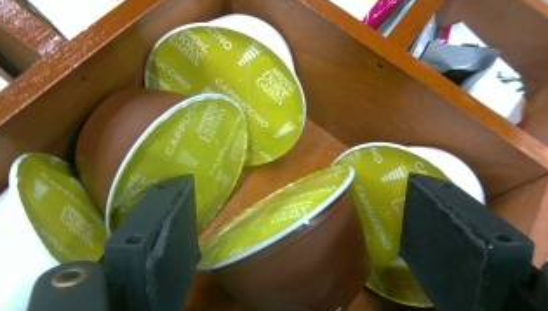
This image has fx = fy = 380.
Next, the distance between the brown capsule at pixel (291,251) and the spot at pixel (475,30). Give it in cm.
about 12.8 cm
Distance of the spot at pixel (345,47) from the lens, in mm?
about 122 mm
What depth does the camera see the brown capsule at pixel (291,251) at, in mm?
about 88 mm
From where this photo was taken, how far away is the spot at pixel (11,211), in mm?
about 76 mm
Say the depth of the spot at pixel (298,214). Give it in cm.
about 9.0 cm
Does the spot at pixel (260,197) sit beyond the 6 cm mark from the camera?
yes
